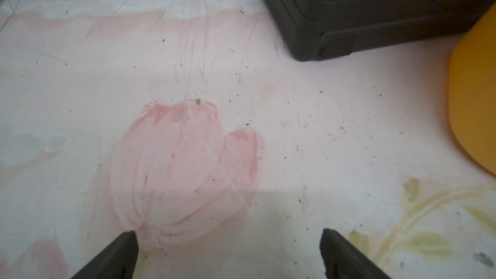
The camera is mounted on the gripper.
Input: Robot, is the black tool case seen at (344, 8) under 10 centimetres from your finger tips? Return a boolean.
Output: False
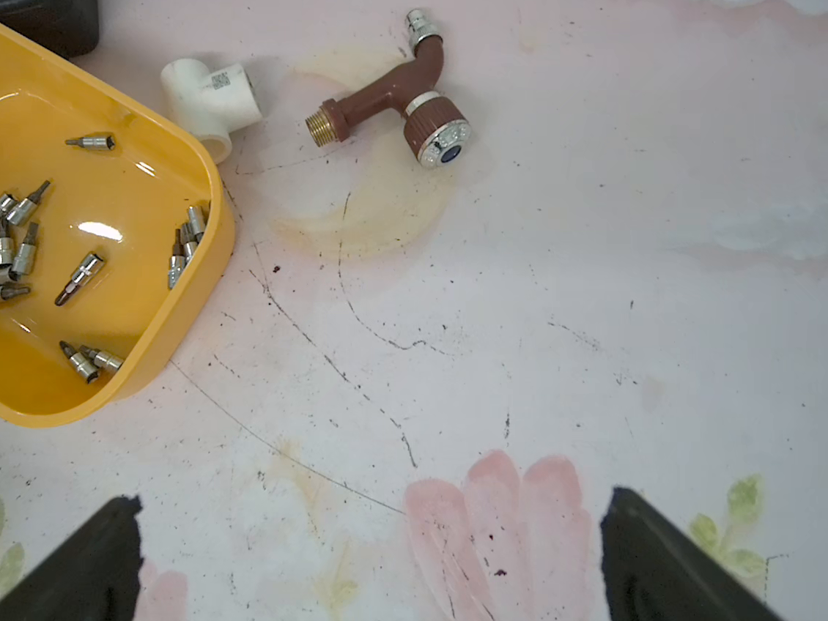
Input: Robot, is the brown tap under 20 centimetres from your finger tips? Return a boolean.
Output: False
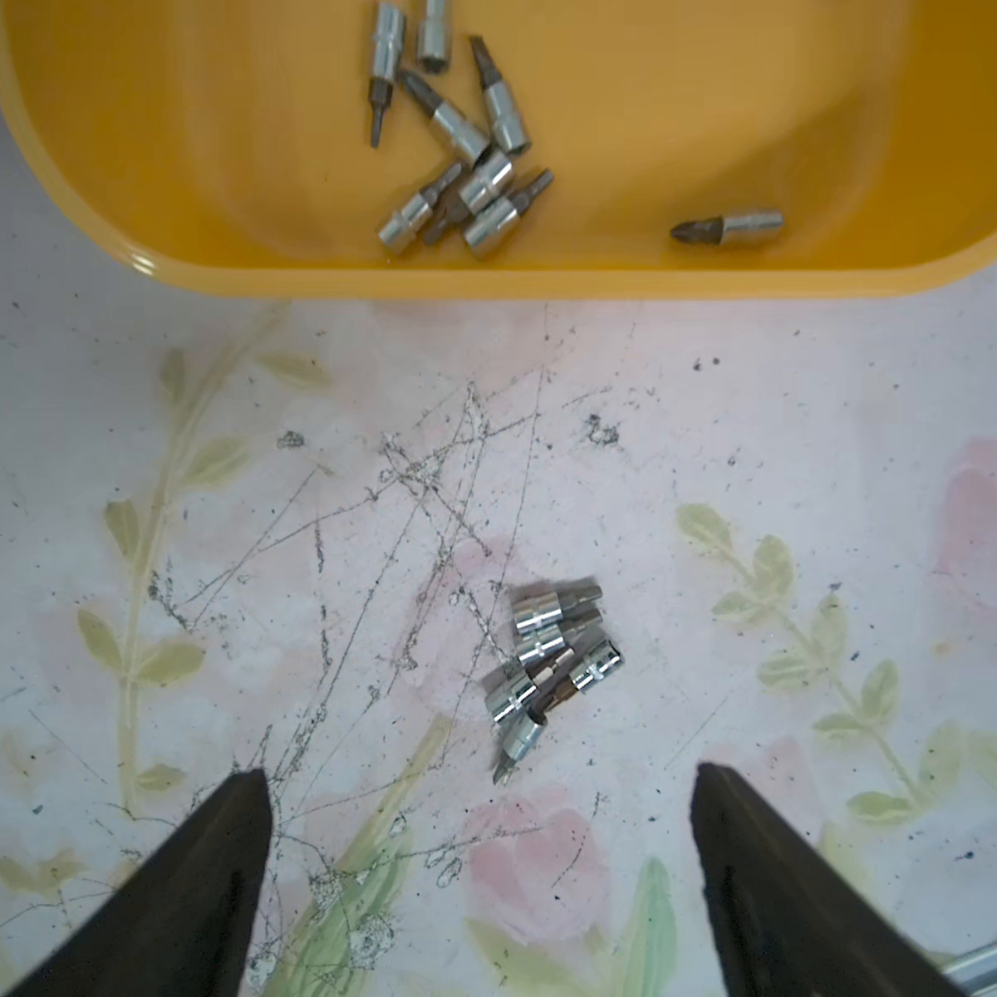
Input: Robot, is the shallow yellow plastic storage box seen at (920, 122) under 40 centimetres from your finger tips? Return a boolean.
Output: True
